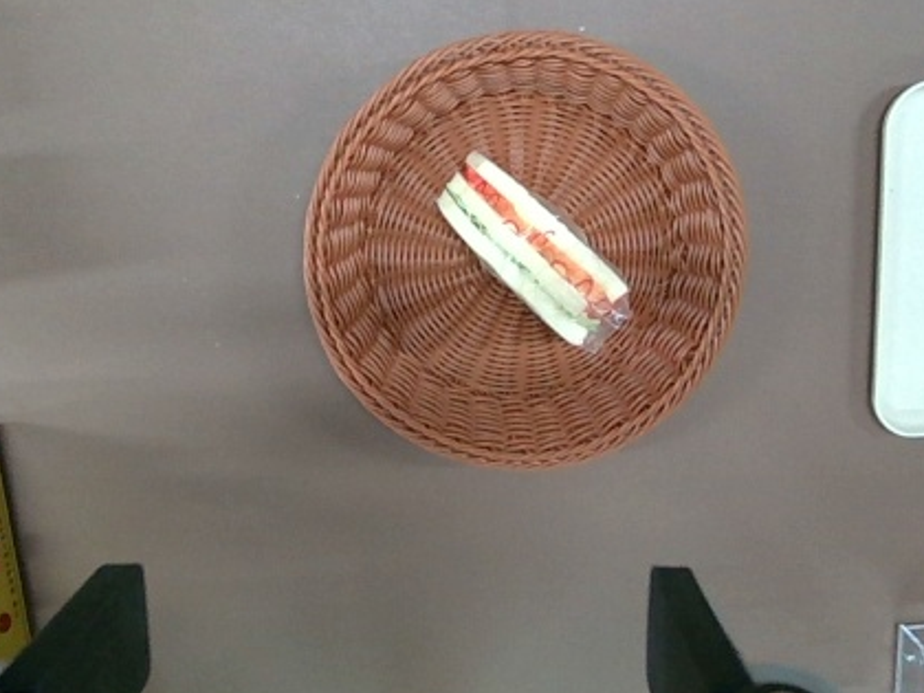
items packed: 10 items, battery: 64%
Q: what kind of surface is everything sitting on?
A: a plain grey-brown surface
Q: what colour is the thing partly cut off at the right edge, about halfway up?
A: white
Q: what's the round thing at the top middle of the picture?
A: a woven basket
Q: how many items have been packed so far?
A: 10 items
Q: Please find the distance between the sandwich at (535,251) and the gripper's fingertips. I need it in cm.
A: 37.2 centimetres
